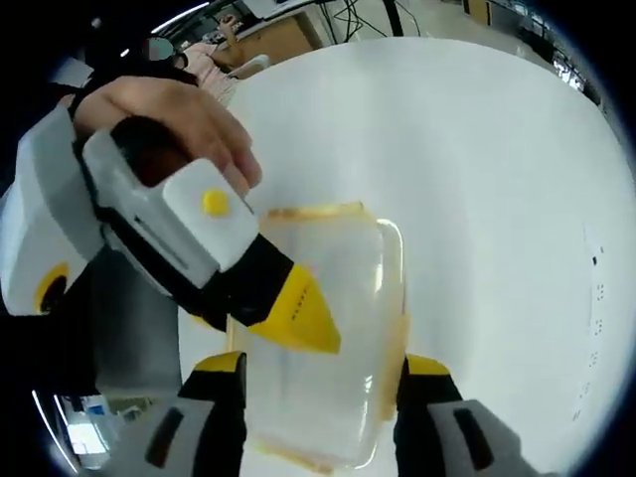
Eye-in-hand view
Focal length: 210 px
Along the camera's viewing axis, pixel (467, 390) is 0.121 m out.
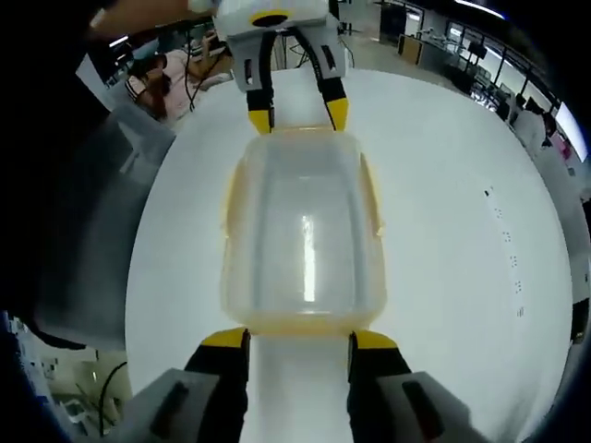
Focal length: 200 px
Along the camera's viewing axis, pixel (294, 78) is 0.383 m out.
